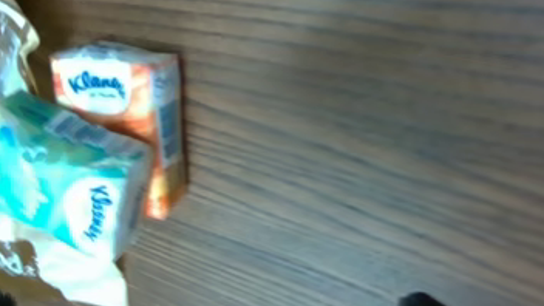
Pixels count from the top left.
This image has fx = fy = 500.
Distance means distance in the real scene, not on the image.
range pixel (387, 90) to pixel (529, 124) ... 51 mm
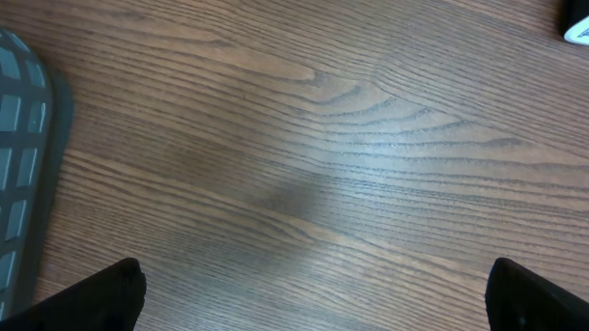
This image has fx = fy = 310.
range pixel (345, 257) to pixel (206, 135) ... 155 mm
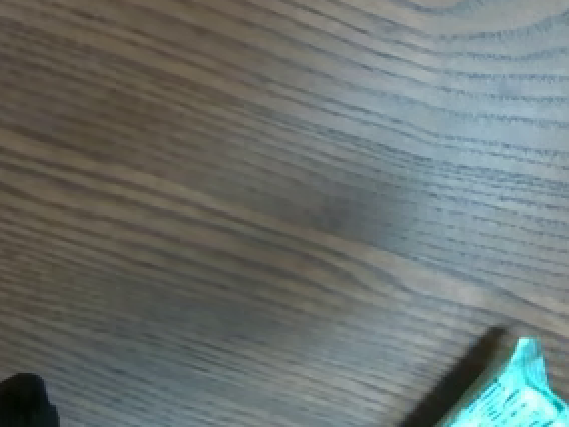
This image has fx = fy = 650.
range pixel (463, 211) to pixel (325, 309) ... 69 mm
